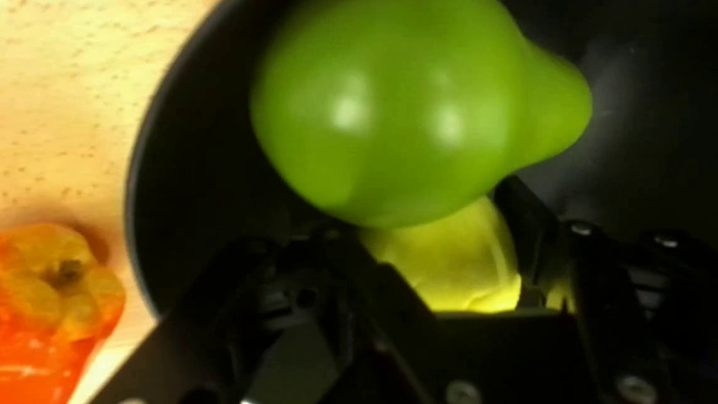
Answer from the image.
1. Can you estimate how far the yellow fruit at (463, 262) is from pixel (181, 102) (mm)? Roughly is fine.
Around 88 mm, point to point.
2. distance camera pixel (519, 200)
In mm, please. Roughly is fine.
I'd say 143 mm.
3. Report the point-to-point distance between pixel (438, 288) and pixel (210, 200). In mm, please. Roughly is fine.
It comes to 70 mm.
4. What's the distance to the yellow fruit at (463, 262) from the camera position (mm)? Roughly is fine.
Roughly 135 mm from the viewpoint.
